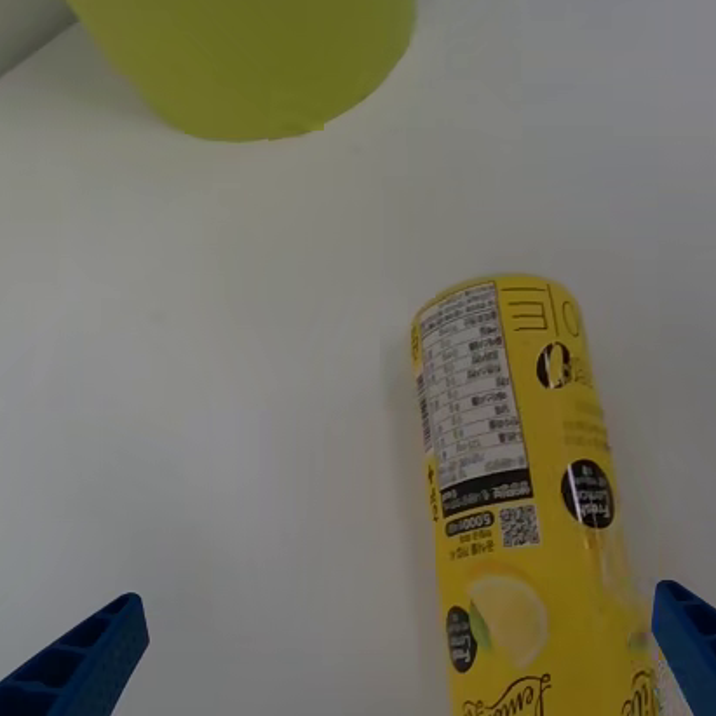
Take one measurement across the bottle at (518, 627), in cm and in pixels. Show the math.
Actual size ~ 6.2 cm
Opposite edges: (444, 638), (644, 611)
Apparent size = sqrt((644 - 444)**2 + (638 - 611)**2) = 202 px
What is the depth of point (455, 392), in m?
0.23
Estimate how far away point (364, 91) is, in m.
0.34
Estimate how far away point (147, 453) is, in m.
0.29
